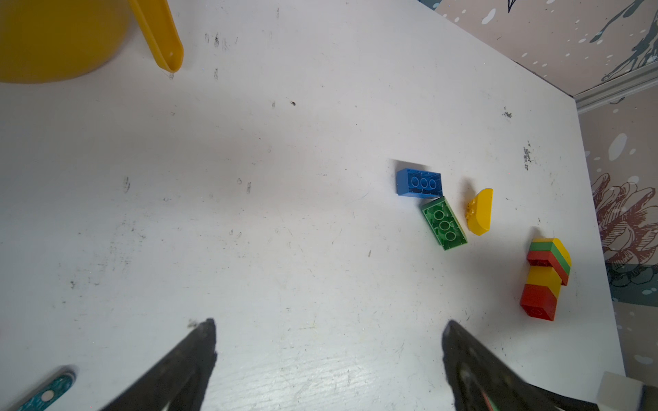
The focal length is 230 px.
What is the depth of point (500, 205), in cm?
41.3
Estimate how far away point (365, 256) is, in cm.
28.0
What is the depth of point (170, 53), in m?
0.187
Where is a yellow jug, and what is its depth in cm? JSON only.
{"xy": [60, 37], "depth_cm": 15.5}
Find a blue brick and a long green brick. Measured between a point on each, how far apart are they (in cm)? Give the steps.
Blue brick: pixel (419, 183), depth ≈ 31.0 cm
Long green brick: pixel (437, 211), depth ≈ 32.0 cm
Difference in the image plane ≈ 4.6 cm
Depth difference = 32.0 - 31.0 = 1.0 cm
Total distance = sqrt(difference in the image plane^2 + depth difference^2) = sqrt(4.6^2 + 1.0^2) = 4.7 cm
